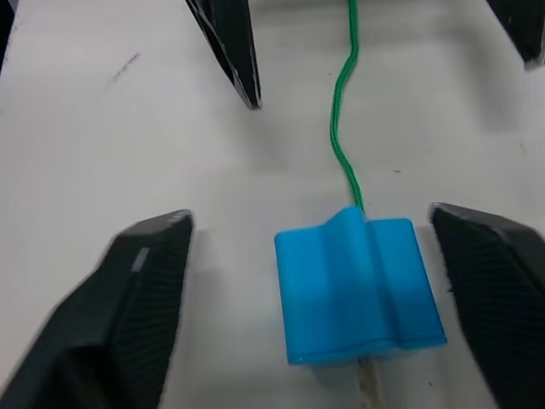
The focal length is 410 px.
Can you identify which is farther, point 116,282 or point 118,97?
point 118,97

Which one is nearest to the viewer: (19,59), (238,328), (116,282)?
(116,282)

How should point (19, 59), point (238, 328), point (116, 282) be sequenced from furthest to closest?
point (19, 59) > point (238, 328) > point (116, 282)

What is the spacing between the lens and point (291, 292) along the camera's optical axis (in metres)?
0.092

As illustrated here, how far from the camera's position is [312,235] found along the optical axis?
0.321 ft

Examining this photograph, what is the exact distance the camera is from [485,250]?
78 millimetres

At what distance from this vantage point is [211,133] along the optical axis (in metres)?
0.126

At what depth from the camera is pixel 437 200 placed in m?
0.114

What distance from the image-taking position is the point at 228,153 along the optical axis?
0.124 metres

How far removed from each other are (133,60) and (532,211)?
135 mm

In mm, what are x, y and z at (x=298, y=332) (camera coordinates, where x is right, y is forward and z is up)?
(6, 87, -27)

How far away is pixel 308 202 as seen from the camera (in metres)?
0.117

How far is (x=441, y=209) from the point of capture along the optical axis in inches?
3.96

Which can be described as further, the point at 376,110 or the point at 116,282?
the point at 376,110

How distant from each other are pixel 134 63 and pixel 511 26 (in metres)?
0.118

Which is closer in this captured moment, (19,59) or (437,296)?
(437,296)

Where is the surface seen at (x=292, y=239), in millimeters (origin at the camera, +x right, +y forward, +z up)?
(5, 98, -8)

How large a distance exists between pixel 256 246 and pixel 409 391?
5.1cm

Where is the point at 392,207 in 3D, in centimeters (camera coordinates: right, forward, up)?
(3.4, 11.4, -0.1)

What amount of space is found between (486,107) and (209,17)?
3.57 inches

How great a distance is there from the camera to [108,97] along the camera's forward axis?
0.442 ft

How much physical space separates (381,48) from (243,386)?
0.114 metres

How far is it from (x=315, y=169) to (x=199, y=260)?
4.2cm
